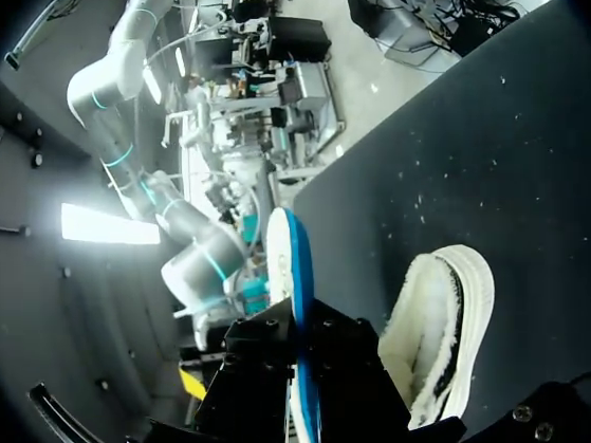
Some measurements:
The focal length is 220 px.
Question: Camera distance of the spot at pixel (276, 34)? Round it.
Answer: I'd estimate 1.4 m.

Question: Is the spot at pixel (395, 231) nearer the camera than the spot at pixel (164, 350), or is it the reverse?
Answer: That would be the spot at pixel (395, 231).

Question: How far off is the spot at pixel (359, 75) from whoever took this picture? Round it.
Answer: It's 1.3 m away.

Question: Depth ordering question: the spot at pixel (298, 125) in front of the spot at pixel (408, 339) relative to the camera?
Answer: nope

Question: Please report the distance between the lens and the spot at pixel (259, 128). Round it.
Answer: 4.0 m, roughly.

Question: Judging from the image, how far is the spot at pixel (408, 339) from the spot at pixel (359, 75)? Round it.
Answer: I'd say 1.7 m.

